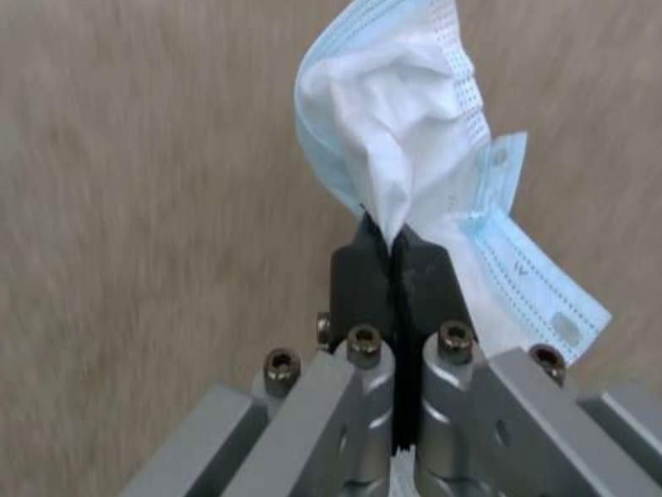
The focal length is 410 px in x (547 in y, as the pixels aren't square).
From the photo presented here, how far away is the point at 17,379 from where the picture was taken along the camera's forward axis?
0.161 metres

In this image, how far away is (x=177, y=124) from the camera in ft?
0.620

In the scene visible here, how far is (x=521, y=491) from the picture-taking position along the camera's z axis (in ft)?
0.239

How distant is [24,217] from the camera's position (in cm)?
17.7

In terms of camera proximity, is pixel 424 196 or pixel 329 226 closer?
pixel 424 196

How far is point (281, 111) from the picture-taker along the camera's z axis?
0.631ft

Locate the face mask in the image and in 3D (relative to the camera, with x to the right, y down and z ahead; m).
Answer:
[398,135], at (0.023, -0.029, 0.137)

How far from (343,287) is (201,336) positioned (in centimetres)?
8.1

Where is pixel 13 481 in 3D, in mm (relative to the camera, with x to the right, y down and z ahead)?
(-113, 62, 152)

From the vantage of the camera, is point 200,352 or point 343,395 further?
point 200,352

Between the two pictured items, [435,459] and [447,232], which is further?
[447,232]

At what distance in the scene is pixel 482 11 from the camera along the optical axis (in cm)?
20.8

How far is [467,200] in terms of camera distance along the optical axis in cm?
15.2

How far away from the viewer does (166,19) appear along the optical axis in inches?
7.93

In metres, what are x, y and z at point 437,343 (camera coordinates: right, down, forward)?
(0.025, 0.016, 0.094)

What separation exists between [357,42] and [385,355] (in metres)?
0.083

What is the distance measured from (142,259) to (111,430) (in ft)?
0.166

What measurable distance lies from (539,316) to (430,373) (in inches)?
3.12
